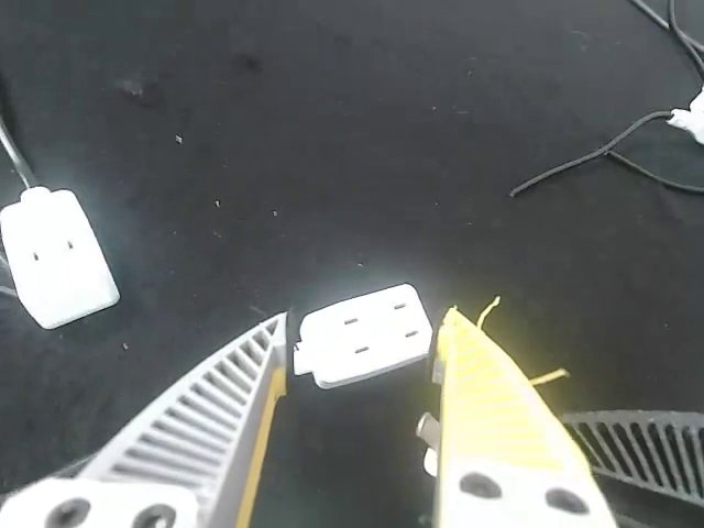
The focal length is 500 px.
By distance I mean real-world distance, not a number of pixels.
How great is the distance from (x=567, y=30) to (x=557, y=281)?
229 millimetres

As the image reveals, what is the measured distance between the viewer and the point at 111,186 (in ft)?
0.771

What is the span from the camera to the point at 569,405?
0.716 feet

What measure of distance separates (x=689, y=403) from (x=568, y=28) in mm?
284

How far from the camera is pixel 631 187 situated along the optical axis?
11.83 inches

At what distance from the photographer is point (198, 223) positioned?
232 mm

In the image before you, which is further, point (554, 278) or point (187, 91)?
point (187, 91)

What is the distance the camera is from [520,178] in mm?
288

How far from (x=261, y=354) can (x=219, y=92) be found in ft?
0.694

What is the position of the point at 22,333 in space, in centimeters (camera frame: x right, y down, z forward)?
(-12.1, 2.9, 19.2)

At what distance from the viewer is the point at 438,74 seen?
32.5 centimetres

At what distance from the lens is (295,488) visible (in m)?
0.183

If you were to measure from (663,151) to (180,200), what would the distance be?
0.298 m

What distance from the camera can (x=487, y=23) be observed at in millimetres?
365

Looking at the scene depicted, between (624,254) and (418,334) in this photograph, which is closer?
(418,334)

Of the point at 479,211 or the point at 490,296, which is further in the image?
the point at 479,211

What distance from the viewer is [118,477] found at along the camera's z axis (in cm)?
7.5

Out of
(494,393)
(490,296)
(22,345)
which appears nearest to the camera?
(494,393)

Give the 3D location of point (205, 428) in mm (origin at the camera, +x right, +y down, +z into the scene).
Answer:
(-23, 30, 87)

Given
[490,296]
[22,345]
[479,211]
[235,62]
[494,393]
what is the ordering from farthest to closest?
[235,62]
[479,211]
[490,296]
[22,345]
[494,393]

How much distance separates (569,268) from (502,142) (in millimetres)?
88

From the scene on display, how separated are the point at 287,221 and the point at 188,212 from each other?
4.6 cm

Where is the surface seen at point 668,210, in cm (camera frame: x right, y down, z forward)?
(19.3, -2.7, 29.5)
